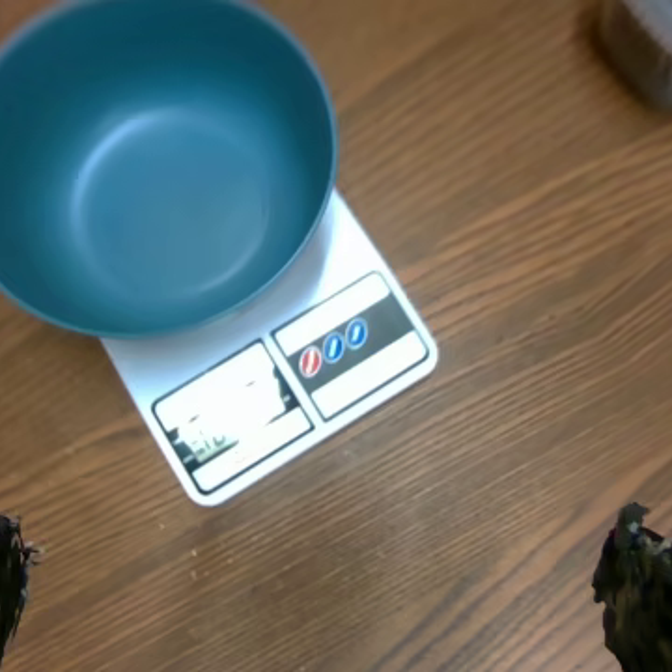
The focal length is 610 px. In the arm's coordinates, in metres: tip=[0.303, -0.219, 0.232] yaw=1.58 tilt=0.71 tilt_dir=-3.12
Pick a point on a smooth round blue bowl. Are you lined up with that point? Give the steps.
Smooth round blue bowl: at (140, 174)
Spot straight below the gripper: (320, 513)
Error right in the picture: about -0.099 m
Error up in the picture: about 0.177 m
Picture right, in the arm's axes = (cos(yaw), sin(yaw)) = (cos(1.58), sin(1.58)) = (-0.009, 1.000)
Picture up, in the arm's axes = (-sin(yaw), cos(yaw)) = (-1.000, -0.009)
Move = error right * picture right + error up * picture up = -0.099 * (-0.009, 1.000) + 0.177 * (-1.000, -0.009) = (-0.176, -0.101) m
New position = tip + move = (0.303, -0.219) + (-0.176, -0.101) = (0.127, -0.320) m
Length of the move = sqrt((-0.176)^2 + (-0.101)^2) = 0.203 m
Lined up (within 0.02 m)? 0.203 >= 0.02, so no
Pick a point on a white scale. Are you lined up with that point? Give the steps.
White scale: at (249, 385)
Spot straight below the gripper: (320, 513)
Error right in the picture: about -0.038 m
Error up in the picture: about 0.064 m
Picture right, in the arm's axes = (cos(yaw), sin(yaw)) = (cos(1.58), sin(1.58)) = (-0.009, 1.000)
Picture up, in the arm's axes = (-sin(yaw), cos(yaw)) = (-1.000, -0.009)
Move = error right * picture right + error up * picture up = -0.038 * (-0.009, 1.000) + 0.064 * (-1.000, -0.009) = (-0.064, -0.039) m
New position = tip + move = (0.303, -0.219) + (-0.064, -0.039) = (0.239, -0.258) m
Length of the move = sqrt((-0.064)^2 + (-0.039)^2) = 0.075 m
Lined up (within 0.02 m)? 0.075 >= 0.02, so no
